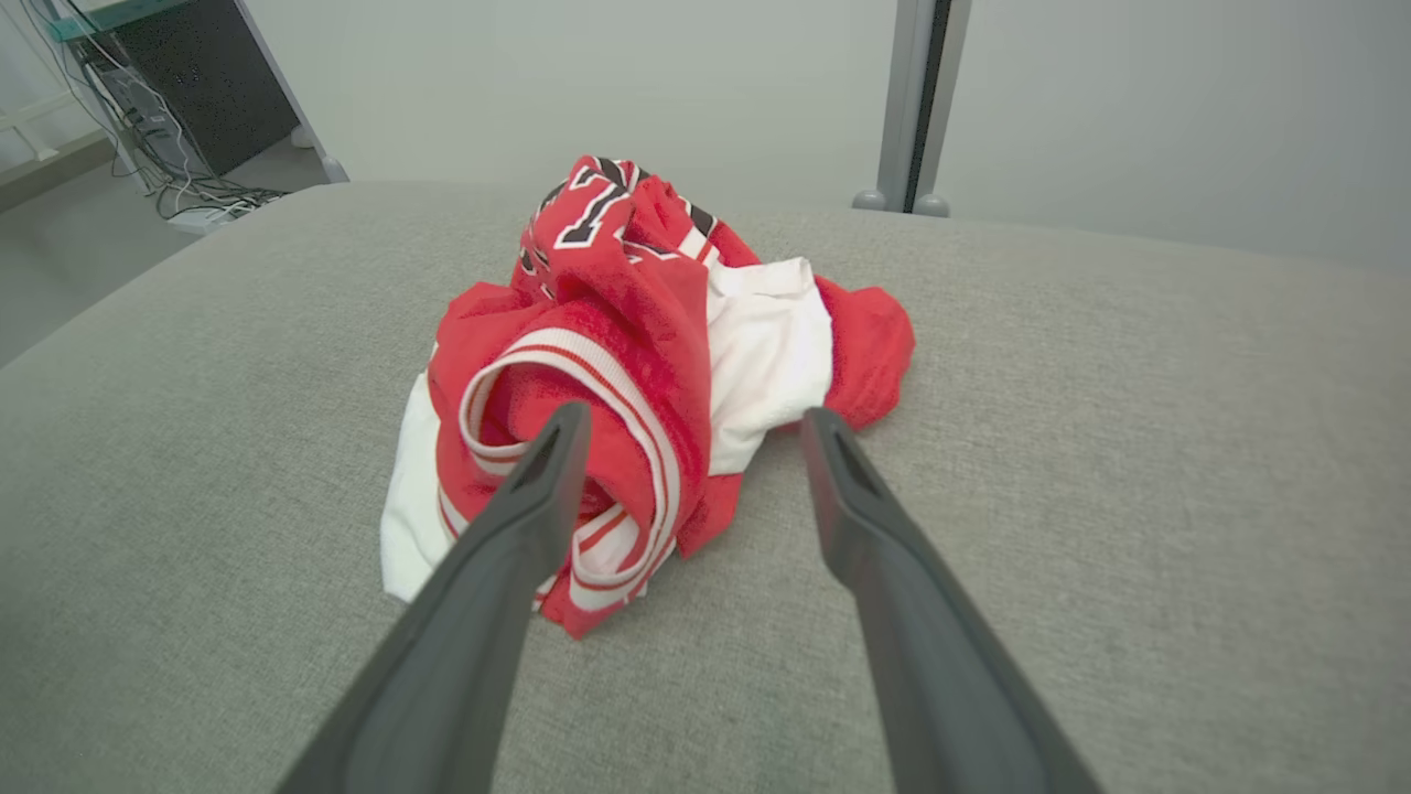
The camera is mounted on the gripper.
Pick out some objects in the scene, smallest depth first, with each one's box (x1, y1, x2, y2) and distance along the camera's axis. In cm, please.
1. red and white jersey: [381, 157, 914, 637], 15.5 cm
2. white power strip: [169, 208, 237, 236], 147.7 cm
3. black computer case: [88, 0, 299, 175], 164.2 cm

